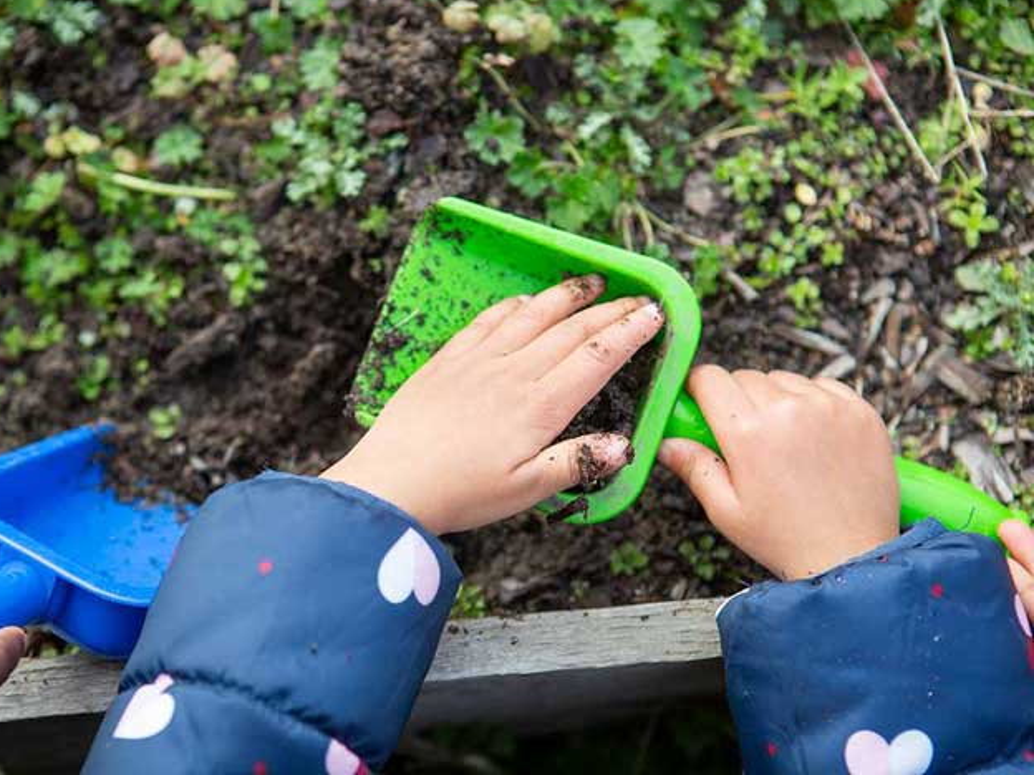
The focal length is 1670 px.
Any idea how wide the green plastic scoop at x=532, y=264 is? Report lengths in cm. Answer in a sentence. That'd be about 10.2 centimetres.
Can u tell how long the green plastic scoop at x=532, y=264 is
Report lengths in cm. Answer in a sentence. It's about 26.0 centimetres long.
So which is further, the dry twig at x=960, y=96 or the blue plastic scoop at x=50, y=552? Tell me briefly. Probably the dry twig.
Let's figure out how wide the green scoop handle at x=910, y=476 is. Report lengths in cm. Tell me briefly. About 2.4 centimetres across.
